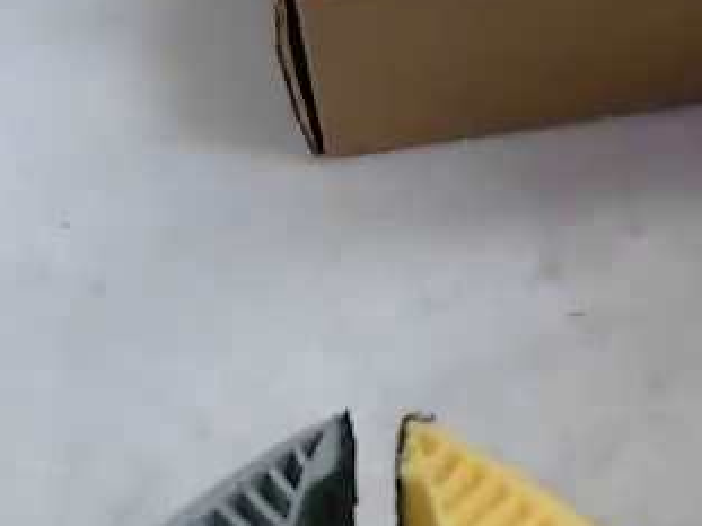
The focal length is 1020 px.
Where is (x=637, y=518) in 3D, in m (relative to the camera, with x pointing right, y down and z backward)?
(0.055, 0.049, -0.194)

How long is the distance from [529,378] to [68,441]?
98 mm

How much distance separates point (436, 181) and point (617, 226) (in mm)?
45

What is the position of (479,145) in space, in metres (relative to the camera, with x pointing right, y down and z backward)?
(0.032, -0.029, -0.253)

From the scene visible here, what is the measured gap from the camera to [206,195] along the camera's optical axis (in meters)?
0.256

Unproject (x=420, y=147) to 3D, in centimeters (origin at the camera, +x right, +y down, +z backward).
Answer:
(1.8, -2.9, -25.6)

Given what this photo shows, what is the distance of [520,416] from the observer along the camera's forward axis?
0.209m

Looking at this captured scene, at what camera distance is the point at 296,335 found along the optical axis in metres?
0.228

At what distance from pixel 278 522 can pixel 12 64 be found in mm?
220

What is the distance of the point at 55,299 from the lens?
244mm

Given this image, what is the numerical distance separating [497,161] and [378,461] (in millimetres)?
83

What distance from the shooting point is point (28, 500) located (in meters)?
0.215

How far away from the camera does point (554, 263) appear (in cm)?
23.0

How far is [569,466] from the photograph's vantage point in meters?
0.202

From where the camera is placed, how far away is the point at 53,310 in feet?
0.794

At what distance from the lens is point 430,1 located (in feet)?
0.727

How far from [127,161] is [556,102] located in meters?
0.110

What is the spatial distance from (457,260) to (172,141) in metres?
0.085
